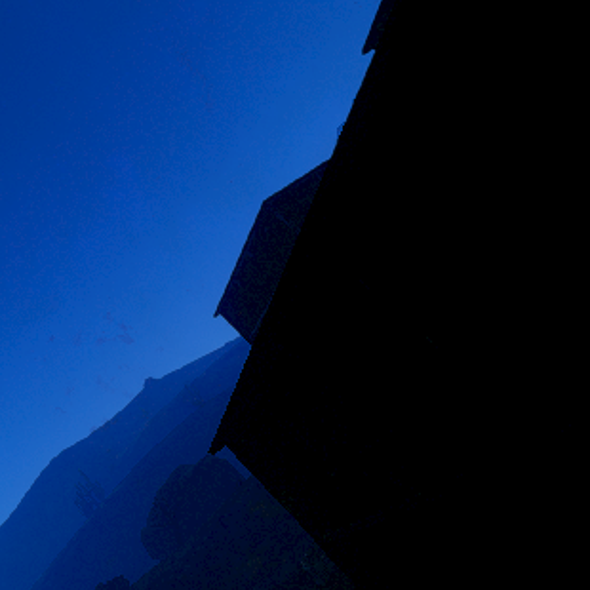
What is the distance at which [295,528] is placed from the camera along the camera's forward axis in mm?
40780

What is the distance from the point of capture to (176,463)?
250ft

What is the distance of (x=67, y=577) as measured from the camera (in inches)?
3007

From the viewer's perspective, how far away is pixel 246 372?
6.77m

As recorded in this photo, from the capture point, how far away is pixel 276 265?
25524 mm

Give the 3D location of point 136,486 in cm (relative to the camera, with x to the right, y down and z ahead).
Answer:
(-2078, 2482, 7728)

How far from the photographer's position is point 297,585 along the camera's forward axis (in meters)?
29.5

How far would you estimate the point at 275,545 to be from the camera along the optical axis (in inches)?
1594

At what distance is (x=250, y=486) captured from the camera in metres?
46.1

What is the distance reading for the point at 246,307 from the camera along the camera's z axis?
93.2 feet
